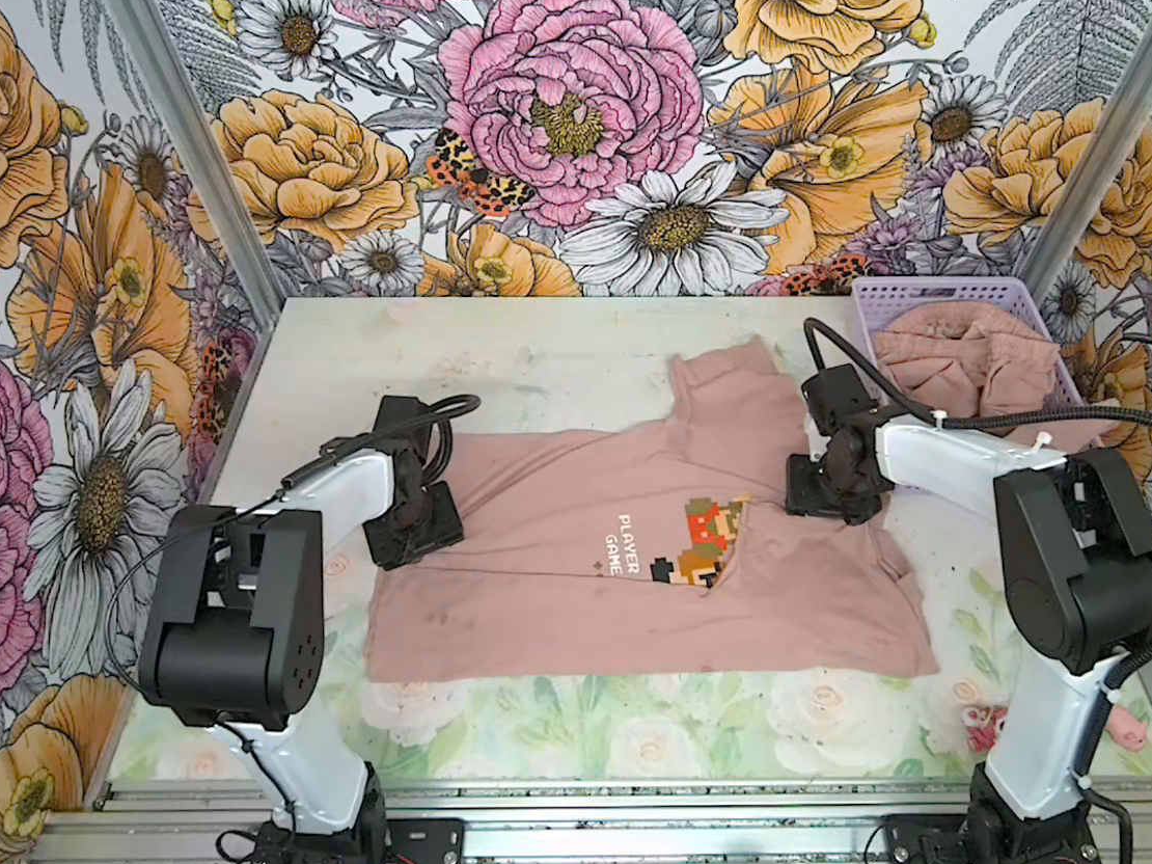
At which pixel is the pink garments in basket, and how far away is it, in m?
(958, 357), 1.074 m
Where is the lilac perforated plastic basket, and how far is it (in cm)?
(876, 297), 118.0 cm
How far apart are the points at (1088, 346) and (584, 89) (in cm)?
79.4
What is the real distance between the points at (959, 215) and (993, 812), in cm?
80.0
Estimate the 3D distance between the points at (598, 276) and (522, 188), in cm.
19.5
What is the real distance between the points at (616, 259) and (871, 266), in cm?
40.1
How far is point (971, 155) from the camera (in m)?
1.082
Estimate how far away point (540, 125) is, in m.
1.046
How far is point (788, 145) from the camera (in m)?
1.065
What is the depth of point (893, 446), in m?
0.709
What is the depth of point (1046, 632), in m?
0.534
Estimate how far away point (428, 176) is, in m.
1.100
